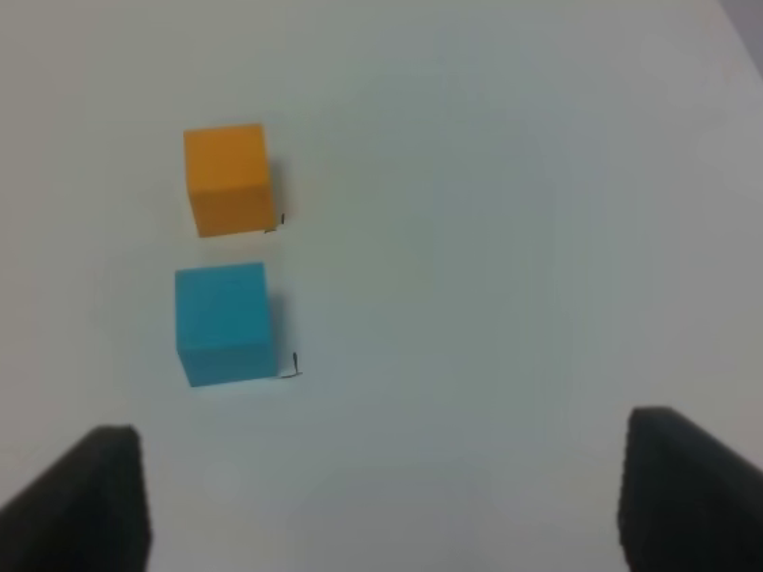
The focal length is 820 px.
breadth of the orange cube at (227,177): 4 centimetres
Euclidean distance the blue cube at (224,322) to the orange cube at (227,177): 8 centimetres
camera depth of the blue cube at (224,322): 36 centimetres
